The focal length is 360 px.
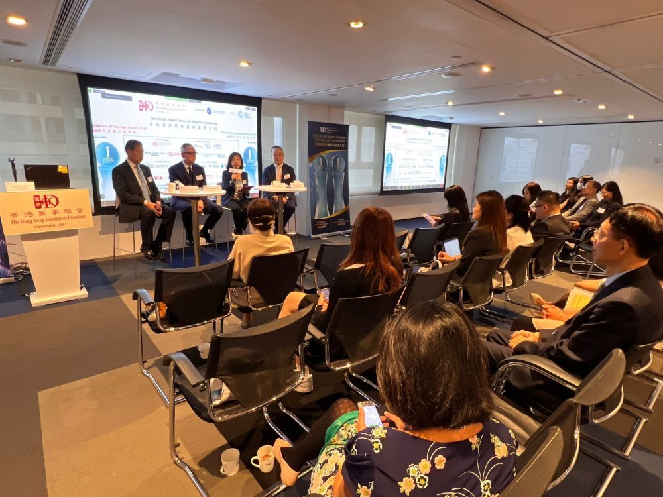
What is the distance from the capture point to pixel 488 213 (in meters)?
2.92

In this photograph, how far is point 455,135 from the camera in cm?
1026

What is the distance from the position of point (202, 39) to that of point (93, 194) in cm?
302

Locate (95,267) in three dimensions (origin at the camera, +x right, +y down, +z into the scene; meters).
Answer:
(-3.09, 0.25, 4.74)

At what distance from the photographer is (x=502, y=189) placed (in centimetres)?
1028

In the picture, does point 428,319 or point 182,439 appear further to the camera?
point 182,439

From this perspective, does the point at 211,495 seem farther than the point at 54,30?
No

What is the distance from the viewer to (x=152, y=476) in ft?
5.65

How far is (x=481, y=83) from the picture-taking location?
437cm

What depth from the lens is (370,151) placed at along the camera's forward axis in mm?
8180

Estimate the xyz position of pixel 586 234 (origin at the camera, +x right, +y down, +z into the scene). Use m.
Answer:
(3.73, -0.20, 5.28)

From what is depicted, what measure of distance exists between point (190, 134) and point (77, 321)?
10.6 feet

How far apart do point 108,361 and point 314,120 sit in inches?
211

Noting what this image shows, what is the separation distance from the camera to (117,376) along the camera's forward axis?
2.48 metres

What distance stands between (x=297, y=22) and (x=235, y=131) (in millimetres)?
3595

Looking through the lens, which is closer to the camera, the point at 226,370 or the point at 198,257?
the point at 226,370

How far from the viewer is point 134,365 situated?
2621 mm

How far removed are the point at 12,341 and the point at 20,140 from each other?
2.81m

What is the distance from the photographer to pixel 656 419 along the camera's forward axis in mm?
2223

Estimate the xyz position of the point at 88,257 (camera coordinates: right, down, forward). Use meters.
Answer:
(-3.35, 0.12, 4.97)

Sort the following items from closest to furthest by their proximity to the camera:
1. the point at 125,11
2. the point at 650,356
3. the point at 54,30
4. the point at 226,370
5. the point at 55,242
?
the point at 226,370 < the point at 650,356 < the point at 125,11 < the point at 54,30 < the point at 55,242

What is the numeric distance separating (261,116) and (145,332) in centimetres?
431

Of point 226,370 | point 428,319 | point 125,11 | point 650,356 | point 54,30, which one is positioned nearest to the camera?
point 428,319
